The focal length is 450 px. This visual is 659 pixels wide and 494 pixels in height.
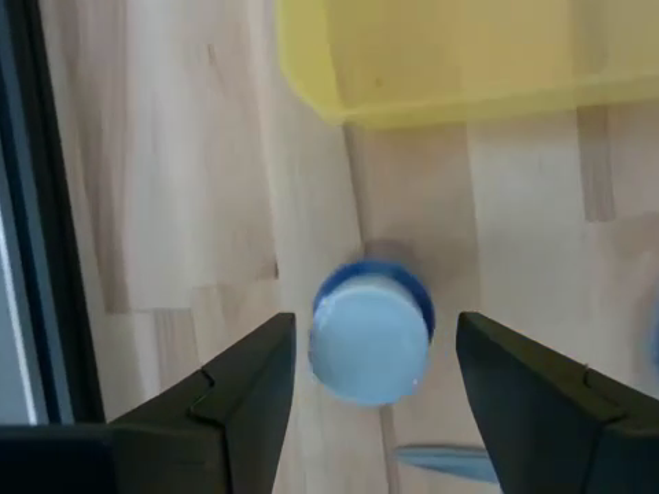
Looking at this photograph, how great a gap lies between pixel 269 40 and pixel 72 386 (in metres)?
0.181

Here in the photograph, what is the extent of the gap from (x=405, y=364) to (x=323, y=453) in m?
0.131

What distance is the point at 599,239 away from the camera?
0.179m

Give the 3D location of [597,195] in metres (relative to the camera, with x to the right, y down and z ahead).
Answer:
(0.110, -0.021, 0.178)

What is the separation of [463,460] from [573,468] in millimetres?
149

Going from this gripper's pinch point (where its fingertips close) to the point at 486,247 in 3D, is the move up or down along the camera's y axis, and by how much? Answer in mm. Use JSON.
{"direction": "up", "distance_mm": 20}

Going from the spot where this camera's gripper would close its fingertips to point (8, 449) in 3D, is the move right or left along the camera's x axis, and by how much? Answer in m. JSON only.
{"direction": "left", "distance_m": 0.038}

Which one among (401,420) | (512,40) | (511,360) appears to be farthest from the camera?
(401,420)

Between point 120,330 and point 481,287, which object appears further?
point 120,330

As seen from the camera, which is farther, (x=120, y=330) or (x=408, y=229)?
(x=120, y=330)

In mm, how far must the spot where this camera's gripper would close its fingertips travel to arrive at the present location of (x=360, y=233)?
89

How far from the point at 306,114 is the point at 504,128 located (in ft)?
0.272

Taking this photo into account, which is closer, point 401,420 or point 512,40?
point 512,40

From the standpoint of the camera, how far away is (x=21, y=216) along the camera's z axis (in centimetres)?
19.9

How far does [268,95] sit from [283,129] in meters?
0.016

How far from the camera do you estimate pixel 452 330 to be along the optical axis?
7.54 inches

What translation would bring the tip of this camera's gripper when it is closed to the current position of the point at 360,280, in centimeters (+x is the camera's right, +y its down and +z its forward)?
(-0.5, -1.2, -0.7)

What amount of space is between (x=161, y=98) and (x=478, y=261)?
0.158 meters

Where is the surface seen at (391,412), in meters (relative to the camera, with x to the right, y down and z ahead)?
(0.028, 0.075, 0.199)

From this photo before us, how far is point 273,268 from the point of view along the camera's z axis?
0.201 m

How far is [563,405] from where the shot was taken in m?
0.064

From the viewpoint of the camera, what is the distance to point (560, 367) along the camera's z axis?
74mm

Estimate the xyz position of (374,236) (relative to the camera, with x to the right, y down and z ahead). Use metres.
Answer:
(0.019, -0.004, 0.193)

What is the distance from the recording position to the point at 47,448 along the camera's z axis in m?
0.035

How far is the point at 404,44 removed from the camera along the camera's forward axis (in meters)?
0.184

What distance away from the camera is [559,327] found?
185 mm

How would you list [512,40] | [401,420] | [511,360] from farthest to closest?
1. [401,420]
2. [512,40]
3. [511,360]
